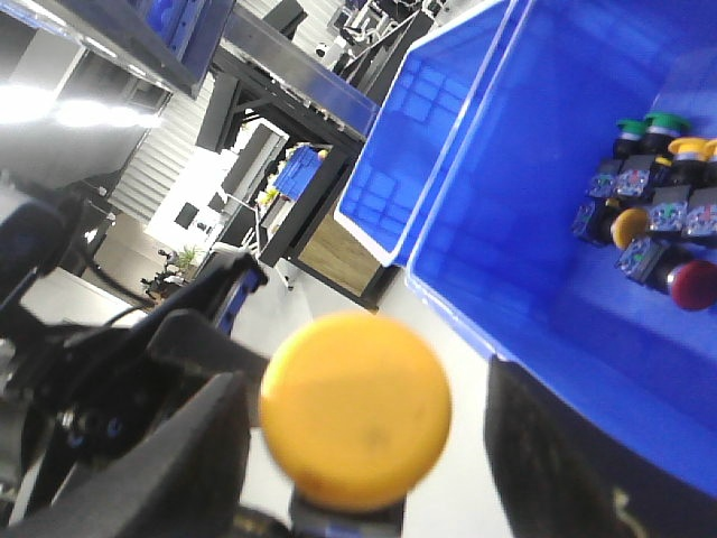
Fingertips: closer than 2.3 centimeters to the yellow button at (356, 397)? yes
